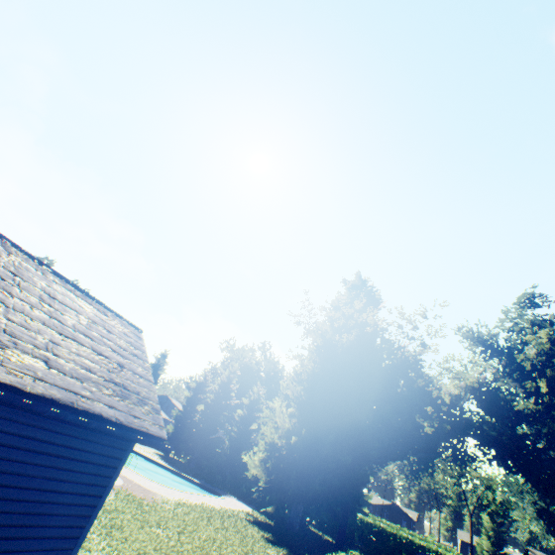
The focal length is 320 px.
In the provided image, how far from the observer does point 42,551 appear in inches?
220

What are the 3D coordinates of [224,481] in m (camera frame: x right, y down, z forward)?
(-6.18, 24.27, 38.23)

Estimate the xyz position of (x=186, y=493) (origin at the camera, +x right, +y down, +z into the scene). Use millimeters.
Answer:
(-6533, 15760, 23577)

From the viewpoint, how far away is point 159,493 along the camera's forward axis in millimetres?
20366

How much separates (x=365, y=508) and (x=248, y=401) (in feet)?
174

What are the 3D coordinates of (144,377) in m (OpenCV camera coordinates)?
(-3.38, 2.56, 8.28)

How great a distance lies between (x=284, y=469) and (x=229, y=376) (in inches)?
883

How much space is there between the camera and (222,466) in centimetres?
4037

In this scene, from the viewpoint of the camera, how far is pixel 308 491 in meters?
24.2

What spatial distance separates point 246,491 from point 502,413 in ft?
110

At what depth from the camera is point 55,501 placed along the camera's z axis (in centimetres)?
570

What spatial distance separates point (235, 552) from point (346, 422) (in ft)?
56.3

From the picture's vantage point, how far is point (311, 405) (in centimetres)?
2883

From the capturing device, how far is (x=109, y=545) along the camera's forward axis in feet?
34.0

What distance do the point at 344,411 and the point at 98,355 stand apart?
24586 millimetres

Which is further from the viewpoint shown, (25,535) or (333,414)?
(333,414)

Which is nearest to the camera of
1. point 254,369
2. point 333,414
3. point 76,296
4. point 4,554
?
point 4,554

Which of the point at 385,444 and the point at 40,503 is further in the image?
the point at 385,444

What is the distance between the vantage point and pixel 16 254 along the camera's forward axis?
691 cm

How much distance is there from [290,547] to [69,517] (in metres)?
19.1

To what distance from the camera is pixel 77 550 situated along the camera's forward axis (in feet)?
20.0

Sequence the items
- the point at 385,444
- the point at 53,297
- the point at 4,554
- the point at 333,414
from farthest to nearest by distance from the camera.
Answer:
the point at 385,444
the point at 333,414
the point at 53,297
the point at 4,554

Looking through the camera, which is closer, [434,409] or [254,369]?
[434,409]
